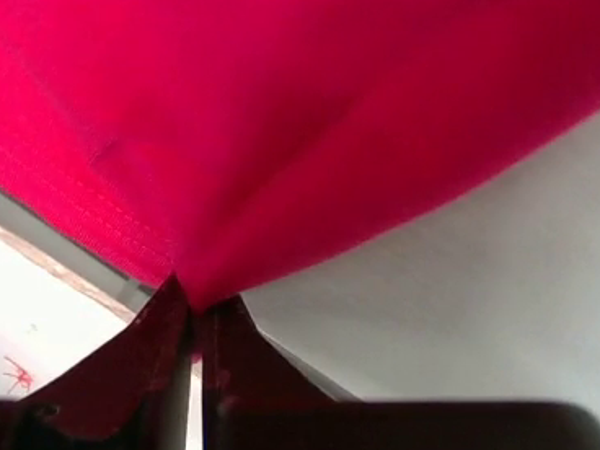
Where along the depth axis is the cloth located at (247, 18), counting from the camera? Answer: 93mm.
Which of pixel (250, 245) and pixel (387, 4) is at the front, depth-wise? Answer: Pixel (387, 4) is nearer the lens.
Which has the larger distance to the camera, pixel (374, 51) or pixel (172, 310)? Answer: It's pixel (172, 310).
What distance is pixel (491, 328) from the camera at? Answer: 118mm from the camera.
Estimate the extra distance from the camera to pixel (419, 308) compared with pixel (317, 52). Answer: 31mm more distance.
